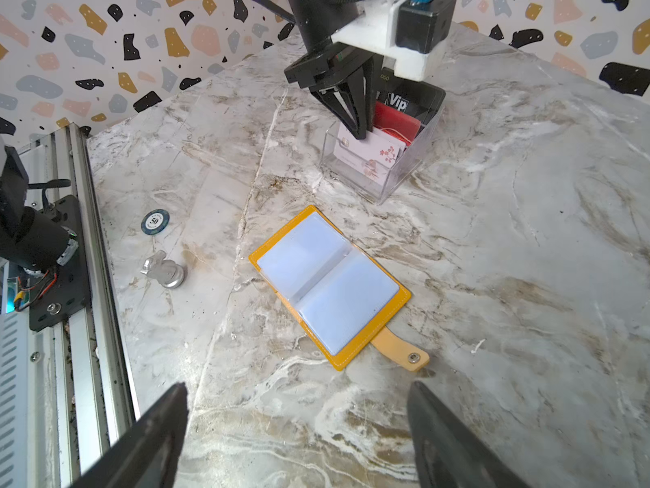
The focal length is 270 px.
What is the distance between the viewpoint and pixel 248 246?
0.335 meters

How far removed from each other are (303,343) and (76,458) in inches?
9.33

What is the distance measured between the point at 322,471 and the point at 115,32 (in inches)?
27.35

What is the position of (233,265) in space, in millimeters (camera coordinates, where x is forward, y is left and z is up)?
(323, 112, -25)

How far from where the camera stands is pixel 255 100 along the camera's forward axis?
0.478 m

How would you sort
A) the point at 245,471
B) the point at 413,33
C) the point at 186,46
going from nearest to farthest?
the point at 413,33 < the point at 245,471 < the point at 186,46

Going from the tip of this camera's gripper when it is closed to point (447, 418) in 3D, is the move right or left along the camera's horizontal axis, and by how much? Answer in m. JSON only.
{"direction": "right", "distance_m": 0.044}

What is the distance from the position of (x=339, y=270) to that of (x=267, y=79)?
398mm

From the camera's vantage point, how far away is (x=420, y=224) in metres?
0.334

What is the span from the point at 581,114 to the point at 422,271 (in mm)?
315

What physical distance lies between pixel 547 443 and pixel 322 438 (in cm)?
17.5

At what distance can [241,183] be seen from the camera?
15.23 inches

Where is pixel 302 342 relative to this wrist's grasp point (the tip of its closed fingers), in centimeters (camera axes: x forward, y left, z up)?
(18.3, 1.3, -4.4)

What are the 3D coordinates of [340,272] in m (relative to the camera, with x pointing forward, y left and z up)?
(0.299, -0.015, -0.029)

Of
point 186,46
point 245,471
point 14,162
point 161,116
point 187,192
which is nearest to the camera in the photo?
point 245,471

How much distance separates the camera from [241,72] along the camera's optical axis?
0.526 metres

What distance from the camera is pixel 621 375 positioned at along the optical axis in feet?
0.831

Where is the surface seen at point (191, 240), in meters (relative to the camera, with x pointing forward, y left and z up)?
(0.345, 0.178, 0.004)

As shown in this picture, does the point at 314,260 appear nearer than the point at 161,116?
Yes

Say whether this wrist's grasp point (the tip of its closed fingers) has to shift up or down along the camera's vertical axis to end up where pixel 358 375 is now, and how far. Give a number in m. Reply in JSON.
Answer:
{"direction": "down", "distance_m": 0.066}

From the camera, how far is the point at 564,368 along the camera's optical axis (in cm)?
25.7

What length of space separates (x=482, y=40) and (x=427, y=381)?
535 millimetres

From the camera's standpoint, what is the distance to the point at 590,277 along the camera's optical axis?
0.964 feet

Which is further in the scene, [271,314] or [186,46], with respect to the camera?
[186,46]

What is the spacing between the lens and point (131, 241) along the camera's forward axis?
351 millimetres

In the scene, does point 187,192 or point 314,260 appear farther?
point 187,192

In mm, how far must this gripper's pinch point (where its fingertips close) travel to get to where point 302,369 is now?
183
